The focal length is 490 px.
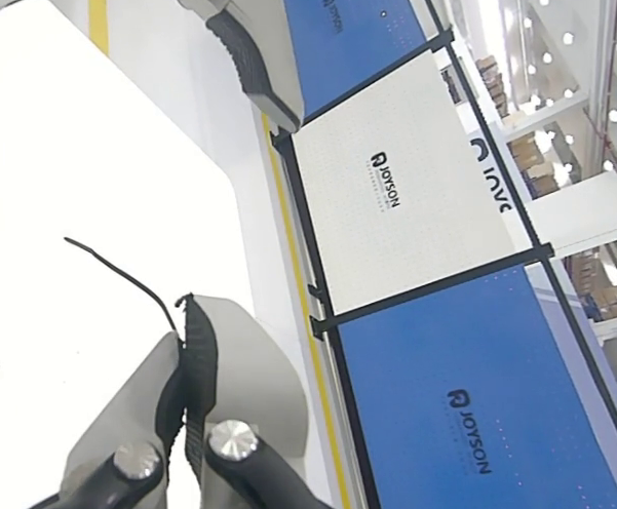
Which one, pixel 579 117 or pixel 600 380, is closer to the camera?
pixel 600 380

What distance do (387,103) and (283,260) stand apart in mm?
1100

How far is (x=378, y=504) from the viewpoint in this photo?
220.8 cm

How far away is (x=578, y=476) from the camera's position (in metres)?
2.003

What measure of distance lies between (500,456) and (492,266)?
85.7 centimetres

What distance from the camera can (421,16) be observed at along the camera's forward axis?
3.086 m

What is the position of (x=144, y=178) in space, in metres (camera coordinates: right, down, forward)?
(-0.171, -0.079, 0.480)

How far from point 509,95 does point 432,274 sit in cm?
422.2

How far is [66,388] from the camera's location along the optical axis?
0.918 feet

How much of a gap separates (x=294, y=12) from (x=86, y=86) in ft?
11.205

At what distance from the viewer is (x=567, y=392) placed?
2.143 meters

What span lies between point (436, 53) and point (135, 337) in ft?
9.559

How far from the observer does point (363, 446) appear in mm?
2336

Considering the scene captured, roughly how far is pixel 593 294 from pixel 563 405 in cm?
395.7

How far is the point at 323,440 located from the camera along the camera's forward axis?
7.044 ft

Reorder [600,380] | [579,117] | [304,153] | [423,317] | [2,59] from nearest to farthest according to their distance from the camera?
[2,59]
[600,380]
[423,317]
[304,153]
[579,117]

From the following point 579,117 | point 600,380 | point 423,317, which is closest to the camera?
point 600,380

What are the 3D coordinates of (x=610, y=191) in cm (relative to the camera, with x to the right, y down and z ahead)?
(244.5, -43.9, 484.8)

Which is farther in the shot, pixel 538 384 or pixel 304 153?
pixel 304 153

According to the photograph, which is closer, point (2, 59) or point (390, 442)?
point (2, 59)

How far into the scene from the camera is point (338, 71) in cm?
320.2

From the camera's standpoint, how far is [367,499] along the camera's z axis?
2240mm

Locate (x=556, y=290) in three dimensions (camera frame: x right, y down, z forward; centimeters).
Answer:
(102.2, 19.3, 231.2)
